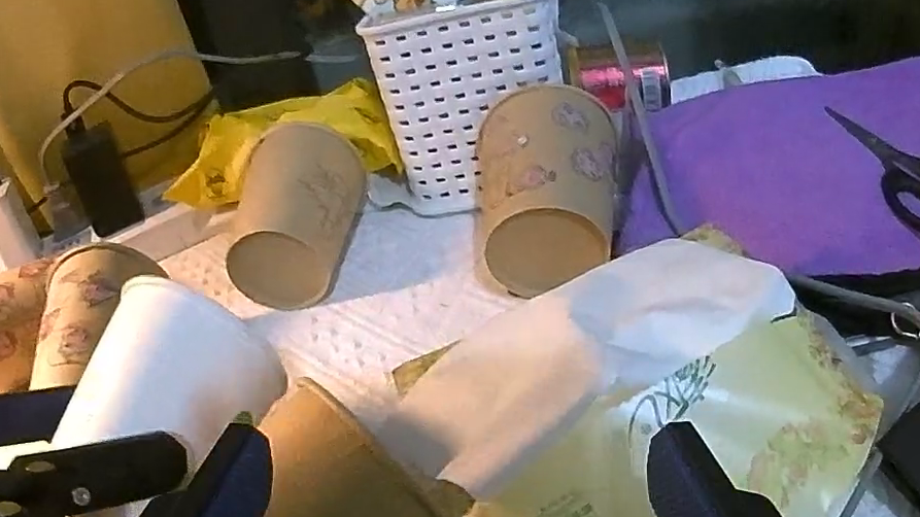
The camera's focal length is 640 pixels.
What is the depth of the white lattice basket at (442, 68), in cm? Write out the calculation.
Real size ≈ 9.6 cm
Edge pixels: (389, 121), (563, 69)
Size in the image = sqrt((563 - 389)^2 + (121 - 69)^2) = 182 px
Distance = focal length * real size / size in the image = 640 * 9.6 / 182 = 33.8 cm
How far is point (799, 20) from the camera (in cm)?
61.9
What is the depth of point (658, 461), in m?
0.109
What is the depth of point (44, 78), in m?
0.359
